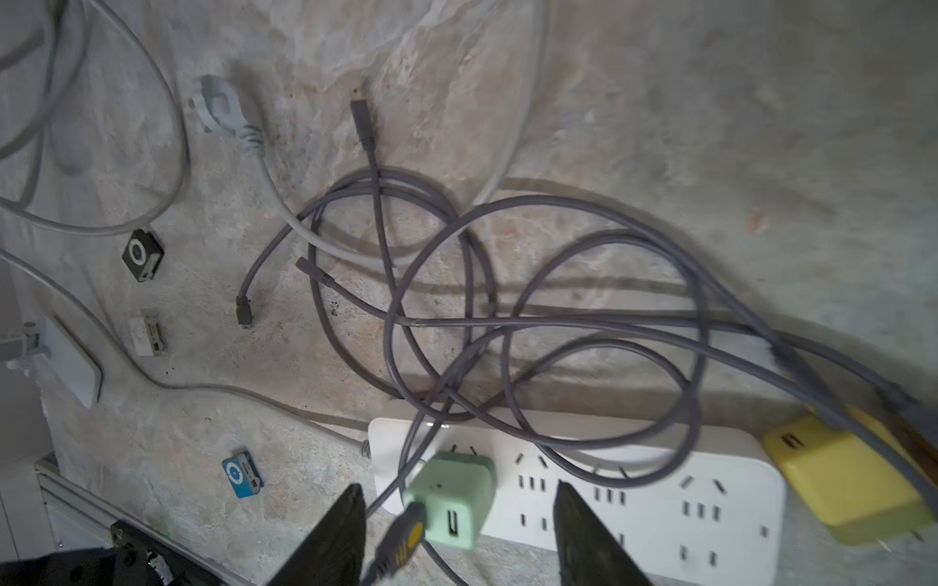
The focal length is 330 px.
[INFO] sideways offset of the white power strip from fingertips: Right: 124 millimeters.
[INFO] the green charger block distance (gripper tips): 101 millimeters.
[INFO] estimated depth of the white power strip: 170 millimeters.
